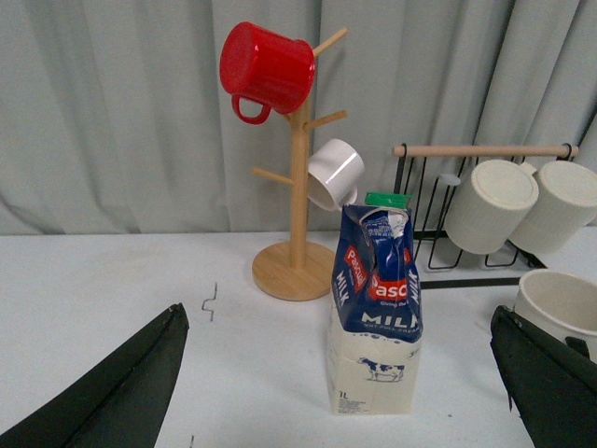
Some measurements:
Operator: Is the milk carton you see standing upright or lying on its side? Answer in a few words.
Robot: Standing upright
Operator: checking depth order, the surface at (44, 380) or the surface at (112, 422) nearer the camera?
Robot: the surface at (112, 422)
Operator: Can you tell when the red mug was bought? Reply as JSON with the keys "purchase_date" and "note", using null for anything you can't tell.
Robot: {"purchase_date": null, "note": "I can't tell from the photo when the red mug was bought."}
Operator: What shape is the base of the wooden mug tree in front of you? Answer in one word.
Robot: Round
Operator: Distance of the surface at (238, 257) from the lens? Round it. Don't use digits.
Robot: fifty-six centimetres
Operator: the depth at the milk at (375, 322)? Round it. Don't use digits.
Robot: twenty-seven centimetres
